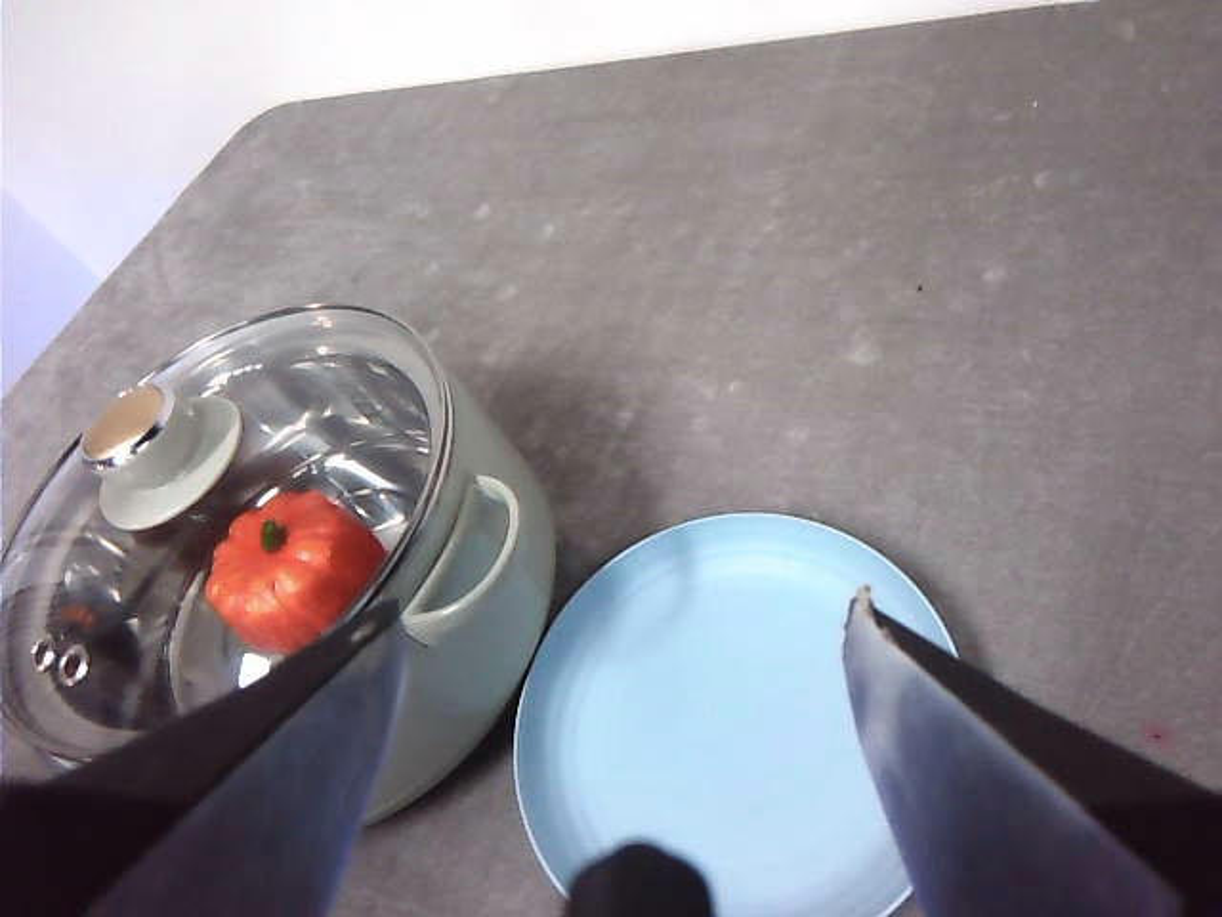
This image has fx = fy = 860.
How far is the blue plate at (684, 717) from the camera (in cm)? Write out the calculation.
Physical size ≈ 16.1 cm
Edges: (704, 873), (761, 514)
Size in the image = sqrt((761 - 704)^2 + (873 - 514)^2) = 363 px
Distance from the camera = focal length * physical size / size in the image = 860 * 16.1 / 363 = 38.1 cm
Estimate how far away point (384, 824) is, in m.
0.423
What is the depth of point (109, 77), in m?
1.034
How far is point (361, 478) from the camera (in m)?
0.512
